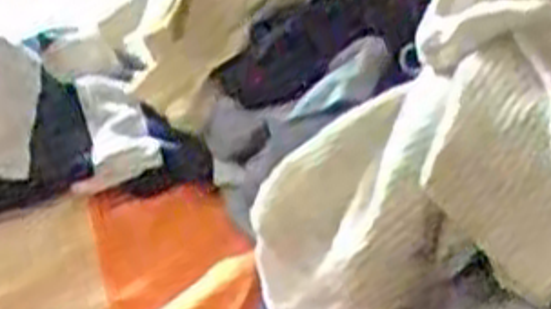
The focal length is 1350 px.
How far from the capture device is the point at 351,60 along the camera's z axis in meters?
0.759

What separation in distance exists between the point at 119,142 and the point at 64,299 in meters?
0.120

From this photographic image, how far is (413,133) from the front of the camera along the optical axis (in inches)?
23.70

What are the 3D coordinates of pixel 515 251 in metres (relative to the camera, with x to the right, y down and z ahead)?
(0.099, 0.040, 0.573)

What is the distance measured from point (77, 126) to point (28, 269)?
114 mm

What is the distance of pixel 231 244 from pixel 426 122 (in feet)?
0.498

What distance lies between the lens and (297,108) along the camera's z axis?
747 millimetres

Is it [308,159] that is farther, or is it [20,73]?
[20,73]

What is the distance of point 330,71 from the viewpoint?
2.479ft

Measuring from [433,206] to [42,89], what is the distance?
285 mm

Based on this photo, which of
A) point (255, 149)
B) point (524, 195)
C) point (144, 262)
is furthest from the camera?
point (255, 149)

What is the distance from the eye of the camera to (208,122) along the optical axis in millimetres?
774

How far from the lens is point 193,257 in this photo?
2.275 ft

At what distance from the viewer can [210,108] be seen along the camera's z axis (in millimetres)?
778

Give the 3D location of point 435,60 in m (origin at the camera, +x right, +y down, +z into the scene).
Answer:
(0.073, -0.043, 0.631)

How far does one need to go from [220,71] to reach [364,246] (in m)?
0.227

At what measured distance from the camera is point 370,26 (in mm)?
761

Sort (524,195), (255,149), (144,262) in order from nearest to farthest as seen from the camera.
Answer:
(524,195) → (144,262) → (255,149)

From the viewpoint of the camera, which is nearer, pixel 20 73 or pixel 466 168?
pixel 466 168

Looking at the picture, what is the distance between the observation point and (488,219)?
58.4cm

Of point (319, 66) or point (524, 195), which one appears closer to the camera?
point (524, 195)

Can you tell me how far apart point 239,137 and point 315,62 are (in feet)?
0.196

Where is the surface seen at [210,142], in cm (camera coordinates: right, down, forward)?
(-3.7, -0.7, 76.5)
